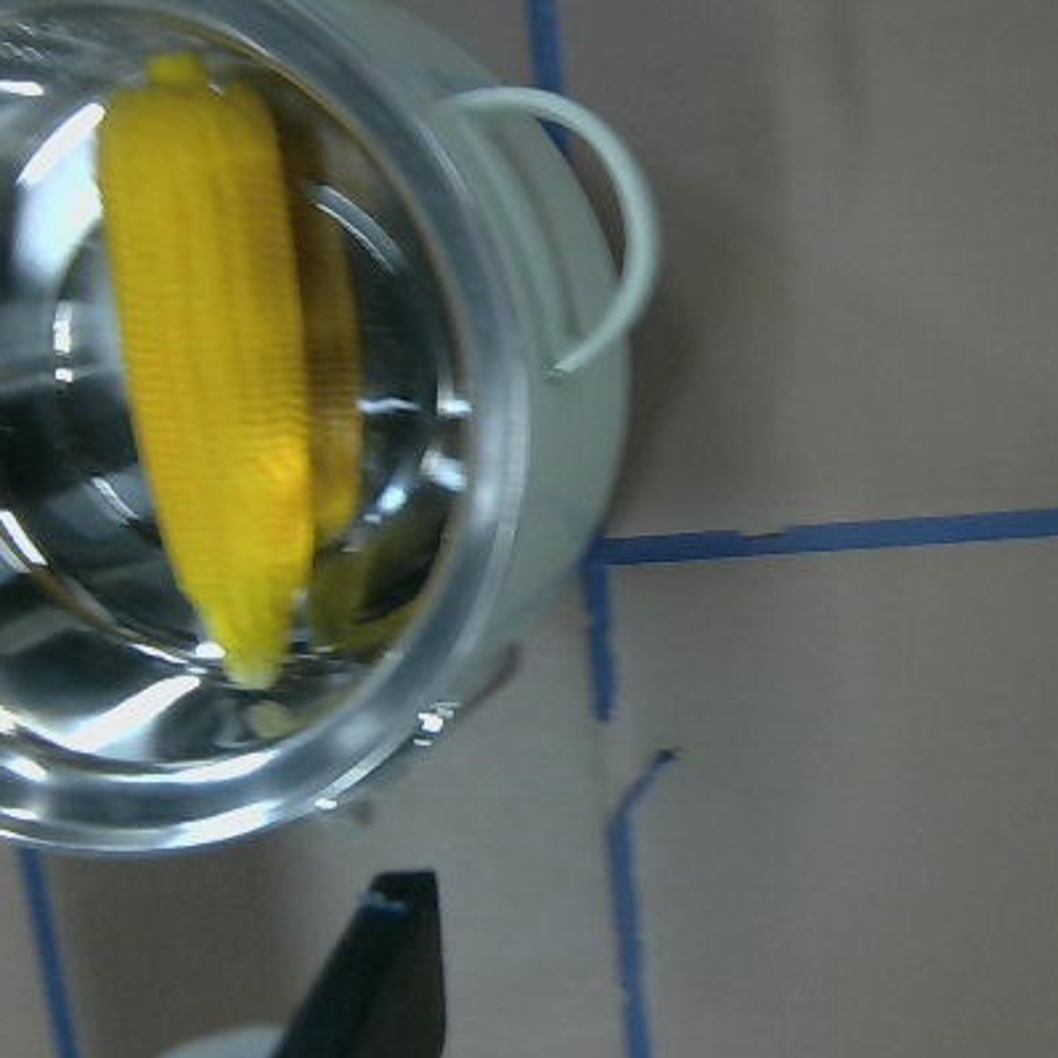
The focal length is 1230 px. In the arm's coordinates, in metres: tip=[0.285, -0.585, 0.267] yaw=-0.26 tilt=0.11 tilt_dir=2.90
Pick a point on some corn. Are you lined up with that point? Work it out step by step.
Corn: at (224, 377)
Spot straight below the gripper: (843, 533)
Error right in the picture ≈ -0.172 m
Error up in the picture ≈ 0.062 m
Picture right, in the arm's axes = (cos(yaw), sin(yaw)) = (cos(-0.26), sin(-0.26)) = (0.966, -0.257)
Picture up, in the arm's axes = (-sin(yaw), cos(yaw)) = (0.257, 0.966)
Move = error right × picture right + error up × picture up = -0.172 × (0.966, -0.257) + 0.062 × (0.257, 0.966) = (-0.150, 0.104) m
New position = tip + move = (0.285, -0.585) + (-0.150, 0.104) = (0.135, -0.481) m
Length of the move = √((-0.150)² + 0.104²) = 0.183 m
Lined up (within 0.02 m)? 0.183 ≥ 0.02, so no
